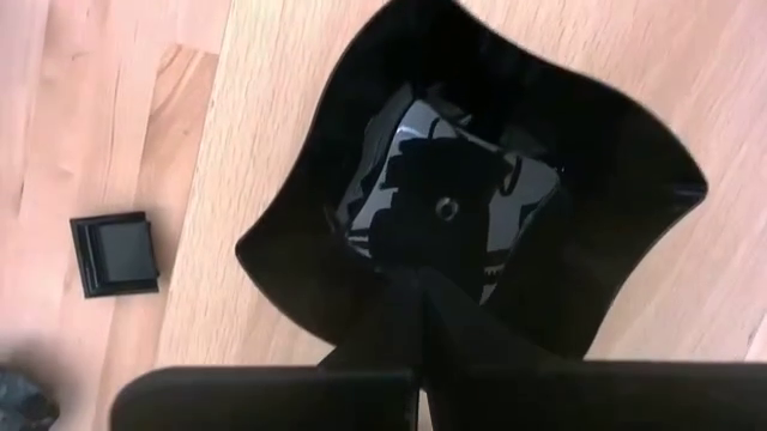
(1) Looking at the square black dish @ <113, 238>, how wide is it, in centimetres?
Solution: 5.5
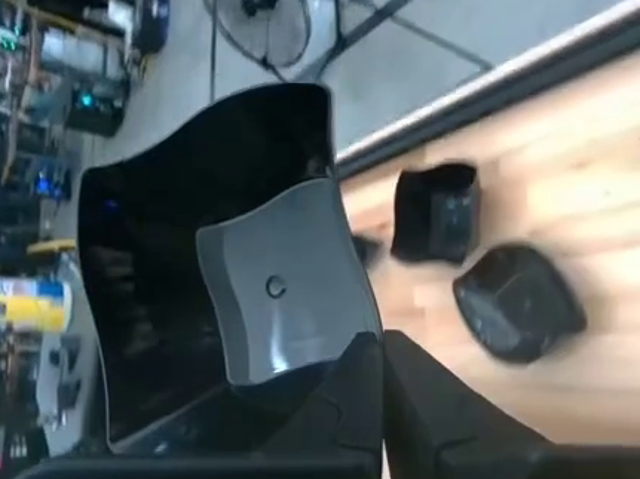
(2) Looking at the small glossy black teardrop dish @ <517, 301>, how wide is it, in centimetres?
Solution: 8.1
